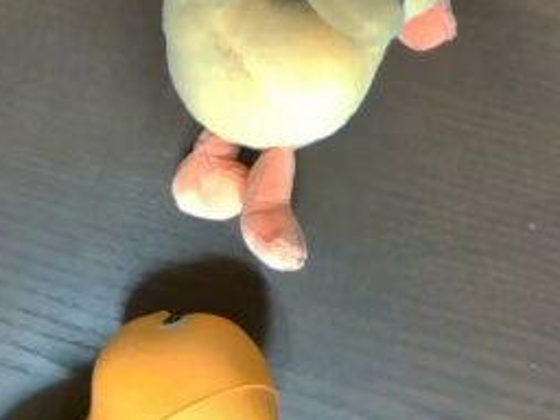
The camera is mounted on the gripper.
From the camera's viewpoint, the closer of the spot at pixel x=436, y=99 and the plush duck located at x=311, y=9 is the plush duck located at x=311, y=9.
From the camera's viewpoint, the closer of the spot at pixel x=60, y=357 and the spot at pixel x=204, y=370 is the spot at pixel x=204, y=370.
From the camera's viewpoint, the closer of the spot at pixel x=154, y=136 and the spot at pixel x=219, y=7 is the spot at pixel x=219, y=7.
